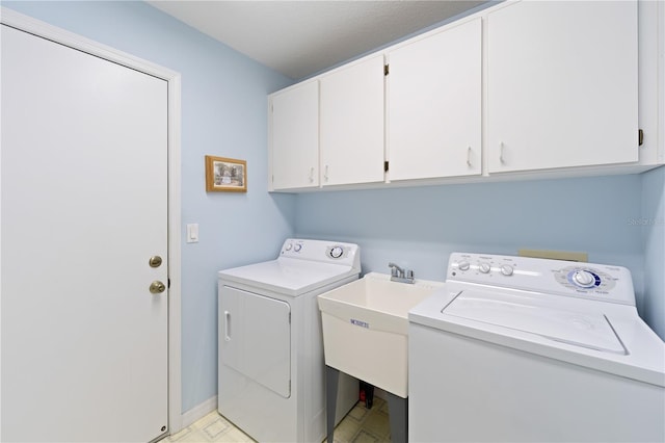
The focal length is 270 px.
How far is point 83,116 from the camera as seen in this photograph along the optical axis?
1342 millimetres

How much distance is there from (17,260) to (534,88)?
7.78 ft

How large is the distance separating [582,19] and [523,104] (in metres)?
0.33

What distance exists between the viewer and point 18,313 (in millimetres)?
1186

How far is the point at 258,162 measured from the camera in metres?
2.18

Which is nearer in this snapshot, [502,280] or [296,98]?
[502,280]

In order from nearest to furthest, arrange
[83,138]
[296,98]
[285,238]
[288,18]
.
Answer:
[83,138]
[288,18]
[296,98]
[285,238]

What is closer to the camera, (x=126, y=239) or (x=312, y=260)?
(x=126, y=239)

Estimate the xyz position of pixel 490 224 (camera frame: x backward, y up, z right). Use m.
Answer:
(-1.59, -0.02, 0.94)

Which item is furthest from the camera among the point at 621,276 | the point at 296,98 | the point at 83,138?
the point at 296,98

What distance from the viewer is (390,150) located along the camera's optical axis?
1.57 metres

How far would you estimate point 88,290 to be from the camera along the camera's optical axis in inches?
54.2

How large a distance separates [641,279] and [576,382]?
2.82 feet

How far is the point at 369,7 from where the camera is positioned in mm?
1596

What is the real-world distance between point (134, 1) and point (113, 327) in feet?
5.93

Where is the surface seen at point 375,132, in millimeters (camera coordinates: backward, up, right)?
(-1620, 538, 261)

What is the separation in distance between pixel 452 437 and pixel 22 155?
2.12 metres

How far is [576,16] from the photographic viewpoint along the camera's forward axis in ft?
3.46

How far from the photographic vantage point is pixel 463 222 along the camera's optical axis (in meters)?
1.67

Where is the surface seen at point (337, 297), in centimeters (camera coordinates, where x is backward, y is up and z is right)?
(-154, -44, 3)

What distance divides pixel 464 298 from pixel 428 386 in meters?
0.42

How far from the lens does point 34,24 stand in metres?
1.19

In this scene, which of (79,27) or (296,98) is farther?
(296,98)
